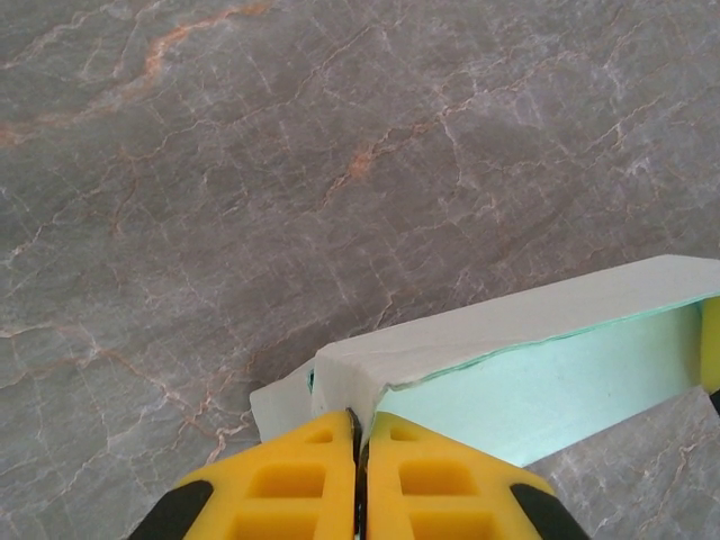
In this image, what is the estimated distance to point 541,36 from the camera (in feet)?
0.968

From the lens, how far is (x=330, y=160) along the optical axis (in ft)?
0.773

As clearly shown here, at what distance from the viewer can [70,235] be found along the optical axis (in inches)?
7.59

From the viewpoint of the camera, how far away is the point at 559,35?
0.300 m

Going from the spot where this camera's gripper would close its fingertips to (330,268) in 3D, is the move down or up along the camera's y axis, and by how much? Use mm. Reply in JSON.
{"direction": "up", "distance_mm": 36}

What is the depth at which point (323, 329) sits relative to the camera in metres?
0.223

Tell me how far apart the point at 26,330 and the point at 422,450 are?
0.185 m

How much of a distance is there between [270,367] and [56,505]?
0.330ft

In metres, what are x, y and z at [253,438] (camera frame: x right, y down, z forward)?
(-0.047, 0.078, 0.206)

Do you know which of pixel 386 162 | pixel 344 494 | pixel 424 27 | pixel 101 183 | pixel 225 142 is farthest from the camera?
pixel 424 27

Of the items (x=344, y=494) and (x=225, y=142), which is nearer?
(x=344, y=494)

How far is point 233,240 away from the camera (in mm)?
215

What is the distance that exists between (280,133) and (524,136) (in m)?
0.155

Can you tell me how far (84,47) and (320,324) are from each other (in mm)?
171

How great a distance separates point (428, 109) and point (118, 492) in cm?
24.8

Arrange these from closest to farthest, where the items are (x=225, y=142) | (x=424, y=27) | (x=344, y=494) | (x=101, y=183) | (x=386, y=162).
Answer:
(x=344, y=494)
(x=101, y=183)
(x=225, y=142)
(x=386, y=162)
(x=424, y=27)

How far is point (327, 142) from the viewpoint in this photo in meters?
0.236

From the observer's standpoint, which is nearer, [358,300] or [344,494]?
[344,494]

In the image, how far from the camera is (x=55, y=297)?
0.188 metres

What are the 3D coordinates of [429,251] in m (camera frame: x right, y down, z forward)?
(0.042, -0.011, 0.247)

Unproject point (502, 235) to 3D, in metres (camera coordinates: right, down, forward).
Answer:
(0.088, -0.021, 0.264)

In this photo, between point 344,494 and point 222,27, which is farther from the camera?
point 222,27

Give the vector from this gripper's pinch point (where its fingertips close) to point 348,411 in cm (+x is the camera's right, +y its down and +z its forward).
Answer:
(-0.3, -0.5, 0.1)

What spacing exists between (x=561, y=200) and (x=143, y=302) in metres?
0.249

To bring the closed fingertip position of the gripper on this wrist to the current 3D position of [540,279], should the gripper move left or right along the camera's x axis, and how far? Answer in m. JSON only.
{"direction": "right", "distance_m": 0.112}

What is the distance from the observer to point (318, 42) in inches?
9.55

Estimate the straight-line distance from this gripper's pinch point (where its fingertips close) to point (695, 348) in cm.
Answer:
13.8
